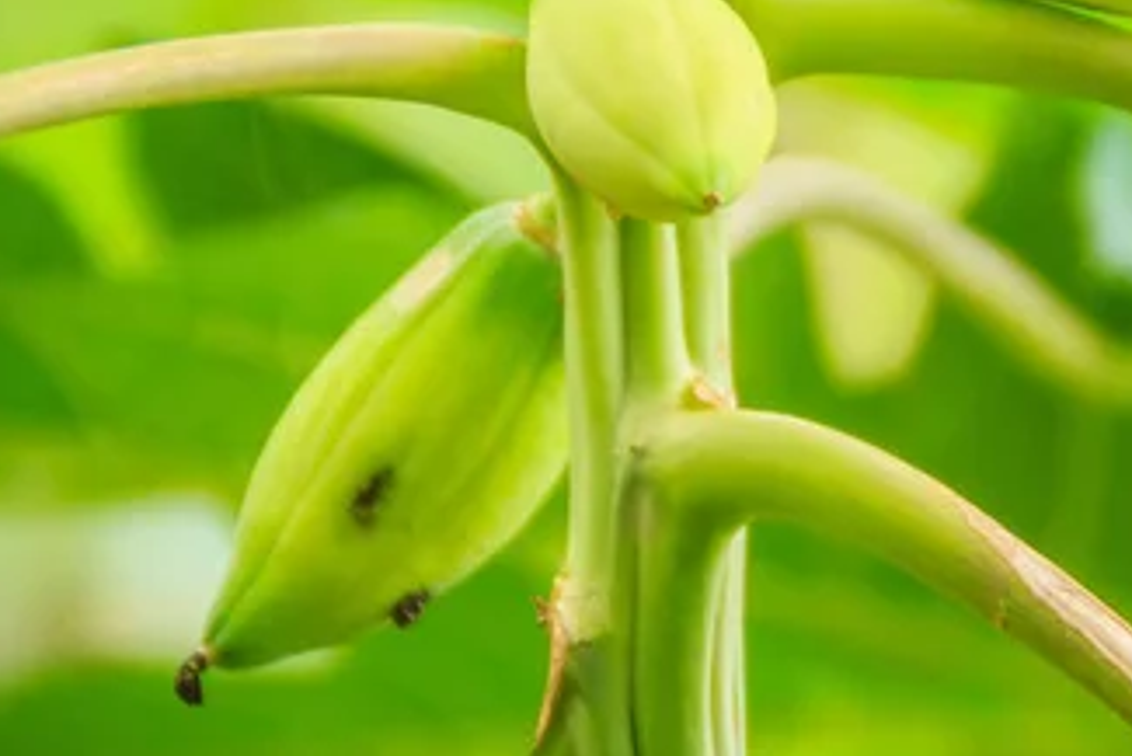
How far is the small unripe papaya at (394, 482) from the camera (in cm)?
75.3
